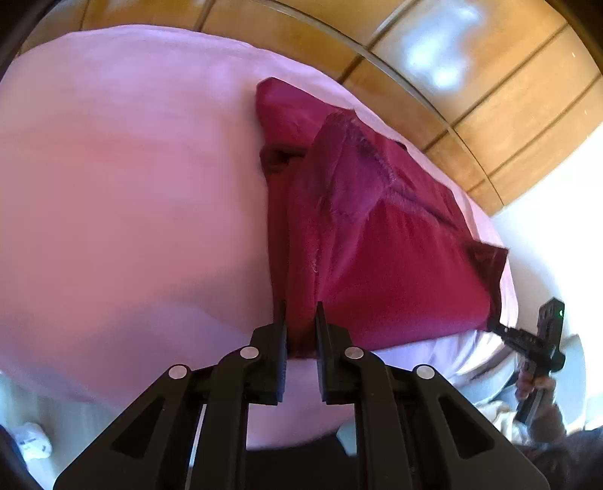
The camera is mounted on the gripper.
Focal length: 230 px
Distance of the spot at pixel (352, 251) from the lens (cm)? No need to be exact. Around 17 cm
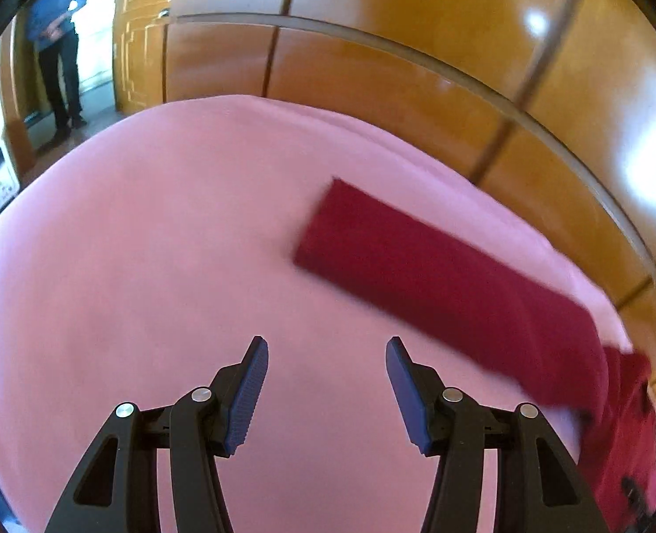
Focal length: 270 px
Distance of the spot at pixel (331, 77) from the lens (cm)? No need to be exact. Around 34 cm
